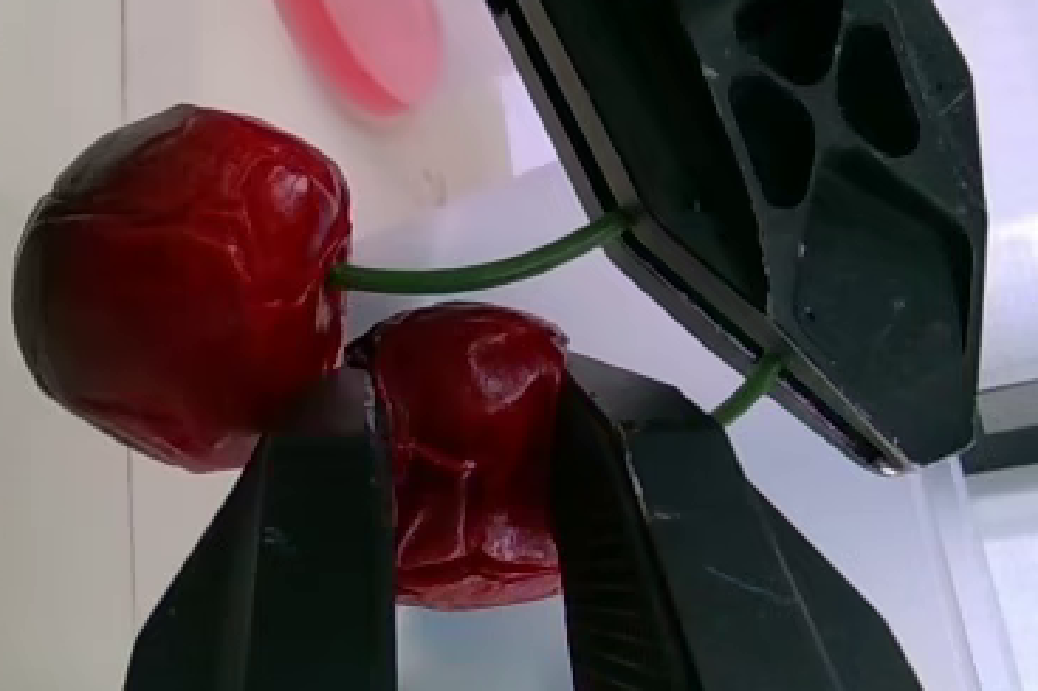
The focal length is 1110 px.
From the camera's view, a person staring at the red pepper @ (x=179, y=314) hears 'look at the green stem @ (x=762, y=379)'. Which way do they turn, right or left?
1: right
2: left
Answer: 1: right
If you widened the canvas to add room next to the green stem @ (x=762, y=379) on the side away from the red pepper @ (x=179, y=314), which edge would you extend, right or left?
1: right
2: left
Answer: 1: right
